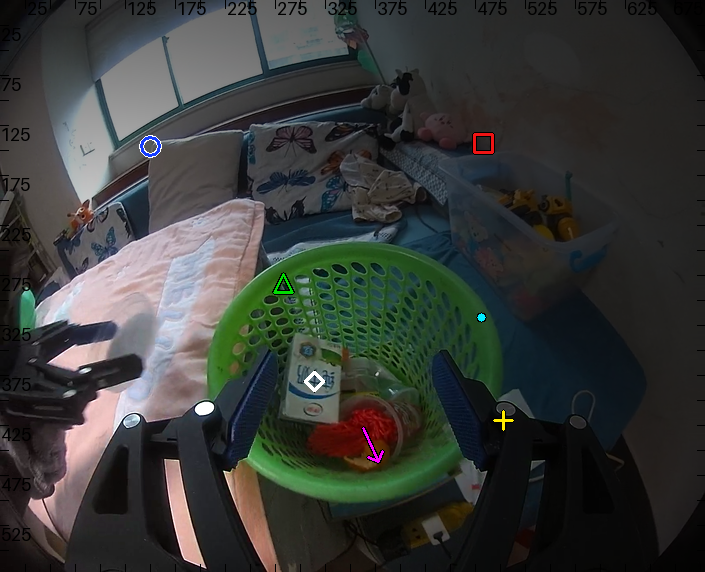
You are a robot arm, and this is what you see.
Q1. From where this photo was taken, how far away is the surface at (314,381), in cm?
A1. around 30.1 cm

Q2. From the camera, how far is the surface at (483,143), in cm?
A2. around 83.0 cm

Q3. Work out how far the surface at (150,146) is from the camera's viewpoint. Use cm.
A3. around 137.7 cm

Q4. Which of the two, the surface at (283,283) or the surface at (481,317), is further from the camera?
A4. the surface at (283,283)

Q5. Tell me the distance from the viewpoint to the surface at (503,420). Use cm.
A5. around 6.6 cm

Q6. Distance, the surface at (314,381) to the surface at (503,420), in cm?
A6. around 26.3 cm

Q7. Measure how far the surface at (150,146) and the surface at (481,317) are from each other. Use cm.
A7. around 223.1 cm

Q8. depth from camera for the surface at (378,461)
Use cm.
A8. around 23.4 cm

